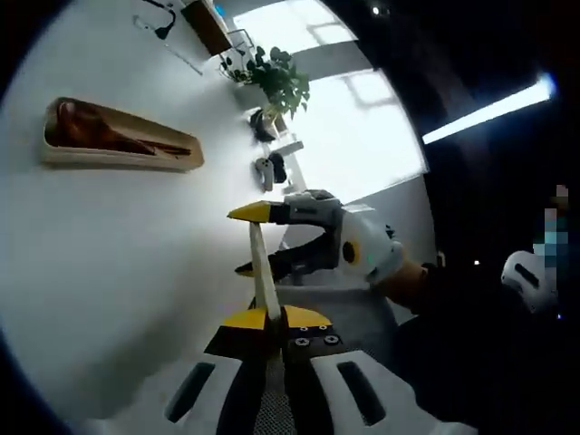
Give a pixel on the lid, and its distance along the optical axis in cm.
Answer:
(262, 272), 14.0 cm

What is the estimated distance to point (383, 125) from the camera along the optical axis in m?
2.280

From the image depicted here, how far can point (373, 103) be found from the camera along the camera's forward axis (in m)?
2.218

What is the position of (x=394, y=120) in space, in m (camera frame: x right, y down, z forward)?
(1.685, -1.498, 2.238)

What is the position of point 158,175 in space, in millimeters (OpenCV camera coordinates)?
(-148, -53, 189)

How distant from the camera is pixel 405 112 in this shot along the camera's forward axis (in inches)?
85.93

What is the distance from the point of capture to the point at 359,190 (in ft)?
8.319

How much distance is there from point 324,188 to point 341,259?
8.071 feet

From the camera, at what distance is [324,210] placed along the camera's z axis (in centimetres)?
22.3

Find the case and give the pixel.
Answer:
(118, 149)

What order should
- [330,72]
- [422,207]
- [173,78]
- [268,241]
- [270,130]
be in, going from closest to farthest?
1. [173,78]
2. [268,241]
3. [270,130]
4. [330,72]
5. [422,207]

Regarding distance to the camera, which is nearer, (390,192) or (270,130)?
(270,130)

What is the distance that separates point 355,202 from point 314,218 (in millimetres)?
2574

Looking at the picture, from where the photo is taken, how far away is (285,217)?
8.54 inches

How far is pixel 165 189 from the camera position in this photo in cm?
19.7

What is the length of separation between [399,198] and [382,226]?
285.2 cm

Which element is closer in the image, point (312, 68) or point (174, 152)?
point (174, 152)

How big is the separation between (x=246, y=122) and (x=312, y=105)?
1.982 m

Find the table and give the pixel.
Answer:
(109, 254)

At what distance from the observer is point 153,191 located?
177 mm
